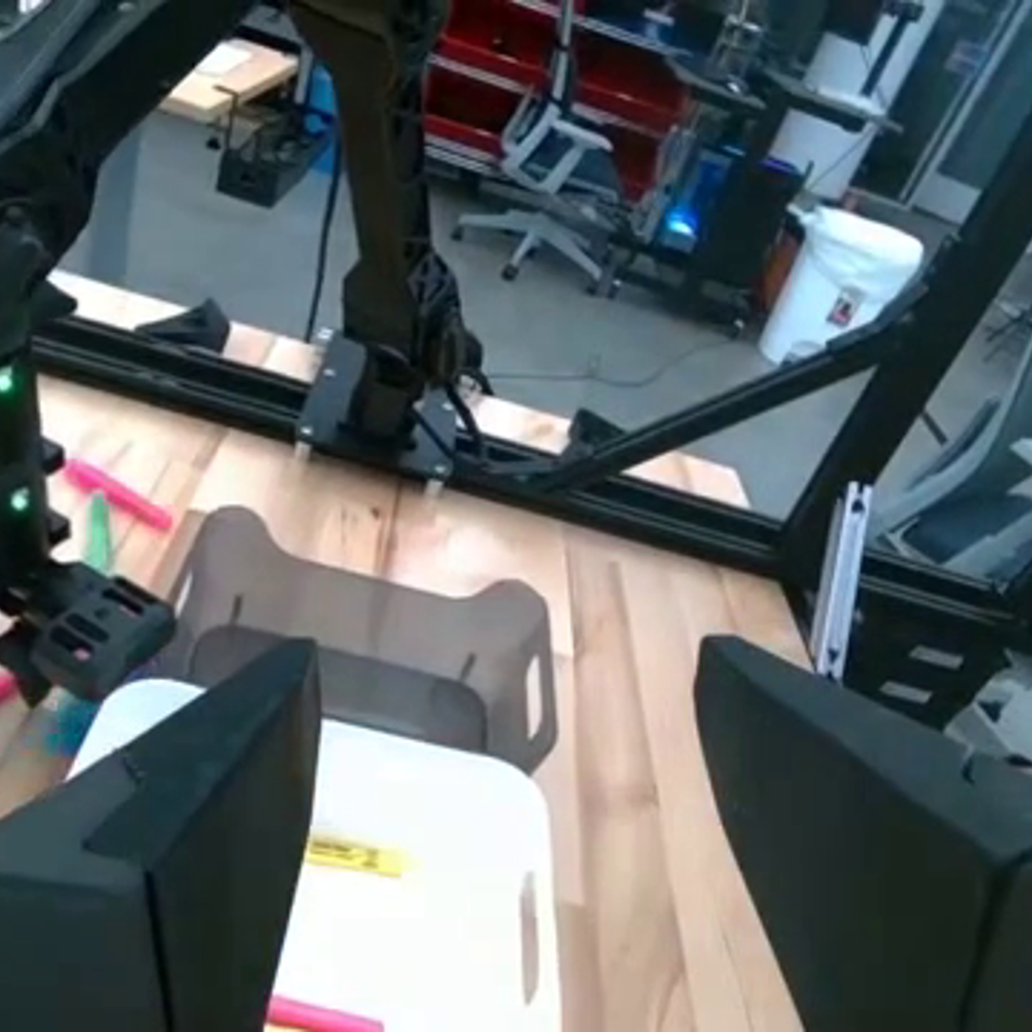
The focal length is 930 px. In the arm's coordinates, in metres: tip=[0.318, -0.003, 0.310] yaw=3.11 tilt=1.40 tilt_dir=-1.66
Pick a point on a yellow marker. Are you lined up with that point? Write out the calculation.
Yellow marker: at (382, 864)
Where the gripper would land, going straight down: below the picture
Gap right in the picture ~ 0.051 m
Gap up in the picture ~ 0.218 m
Picture right, in the arm's axes = (cos(yaw), sin(yaw)) = (cos(3.11), sin(3.11)) = (-1.000, 0.032)
Picture up, in the arm's axes = (-sin(yaw), cos(yaw)) = (-0.032, -1.000)
Move = gap right * picture right + gap up * picture up = 0.051 * (-1.000, 0.032) + 0.218 * (-0.032, -1.000) = (-0.058, -0.216) m
Target = tip + move = (0.318, -0.003) + (-0.058, -0.216) = (0.260, -0.219) m
Length of the move = sqrt((-0.058)**2 + (-0.216)**2) = 0.224 m
Lined up (within 0.02 m)? 0.224 >= 0.02, so no
